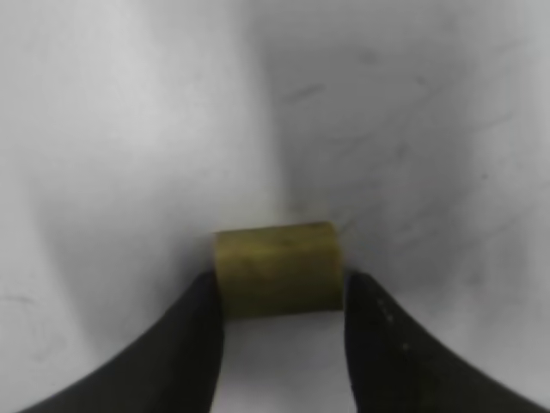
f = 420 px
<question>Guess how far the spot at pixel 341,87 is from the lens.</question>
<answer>It's 4.0 inches away.</answer>
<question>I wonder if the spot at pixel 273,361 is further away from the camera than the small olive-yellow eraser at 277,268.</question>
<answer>yes</answer>
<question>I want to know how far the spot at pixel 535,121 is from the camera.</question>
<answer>4.2 inches or so.</answer>
